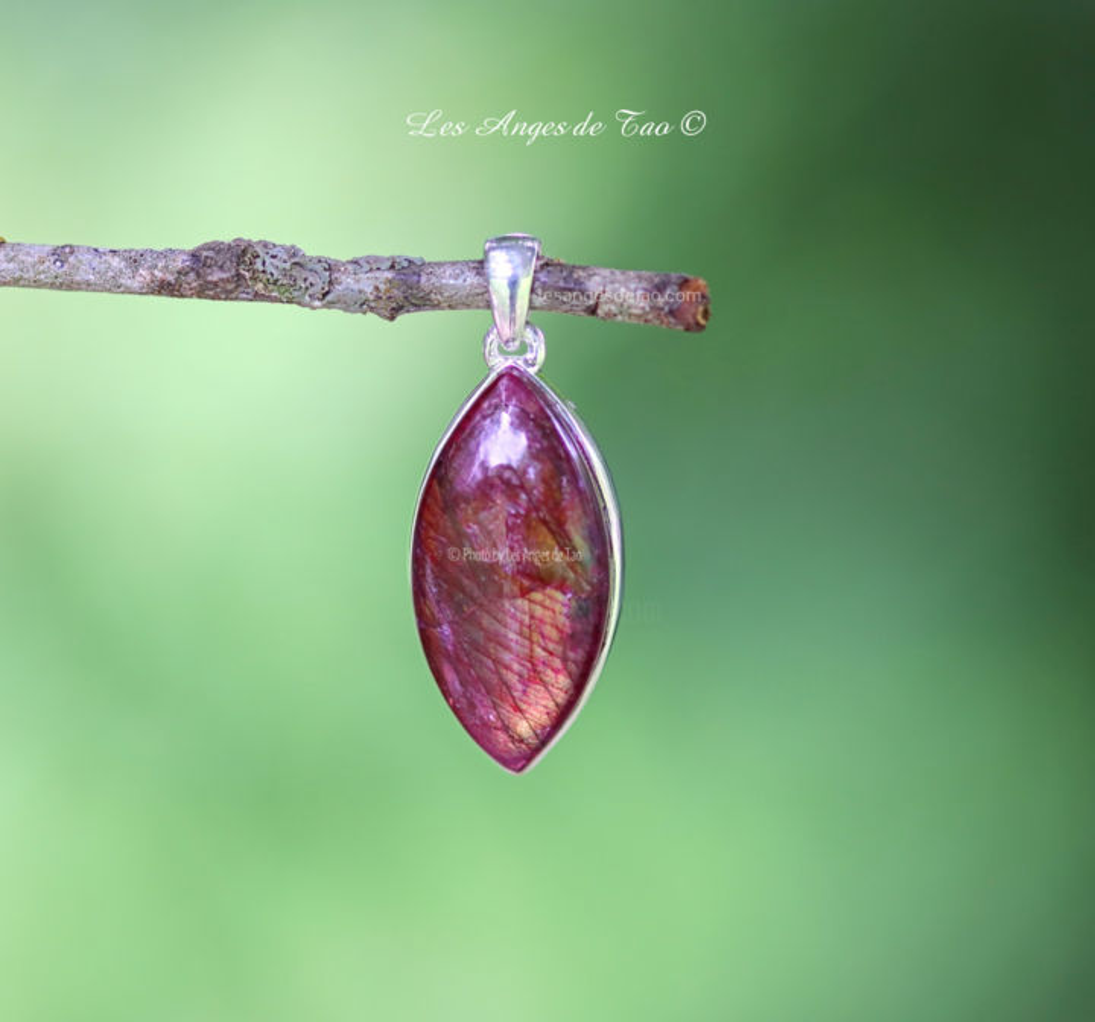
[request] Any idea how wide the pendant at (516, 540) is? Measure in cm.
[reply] 1.7 centimetres.
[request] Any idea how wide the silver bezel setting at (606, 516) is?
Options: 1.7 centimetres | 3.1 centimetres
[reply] 1.7 centimetres
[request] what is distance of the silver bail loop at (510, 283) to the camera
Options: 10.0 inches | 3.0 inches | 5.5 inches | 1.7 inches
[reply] 5.5 inches
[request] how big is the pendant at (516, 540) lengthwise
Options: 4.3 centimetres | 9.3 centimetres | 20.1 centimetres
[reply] 4.3 centimetres
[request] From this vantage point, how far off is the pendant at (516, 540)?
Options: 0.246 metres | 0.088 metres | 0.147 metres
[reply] 0.147 metres
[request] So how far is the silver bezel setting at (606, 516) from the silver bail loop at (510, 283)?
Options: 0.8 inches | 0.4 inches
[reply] 0.8 inches
